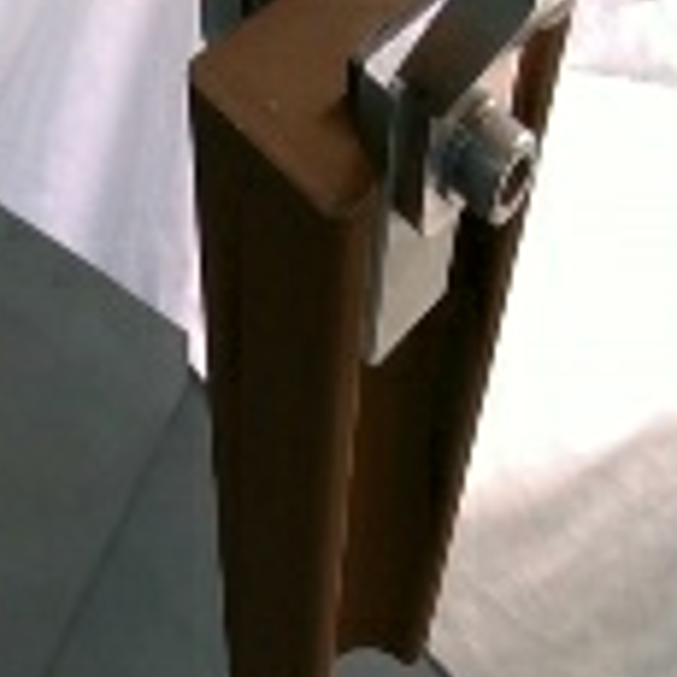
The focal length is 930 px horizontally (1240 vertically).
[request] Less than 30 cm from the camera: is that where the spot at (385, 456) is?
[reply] yes
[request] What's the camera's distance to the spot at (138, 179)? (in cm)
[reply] The spot at (138, 179) sits about 72.6 cm away.
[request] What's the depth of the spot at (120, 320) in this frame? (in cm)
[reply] Close to 49.3 cm.
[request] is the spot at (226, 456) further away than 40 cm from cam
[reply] no
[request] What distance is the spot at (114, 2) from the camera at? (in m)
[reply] Close to 0.788 m.
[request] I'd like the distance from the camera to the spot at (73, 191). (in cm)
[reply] Approximately 75.7 cm.
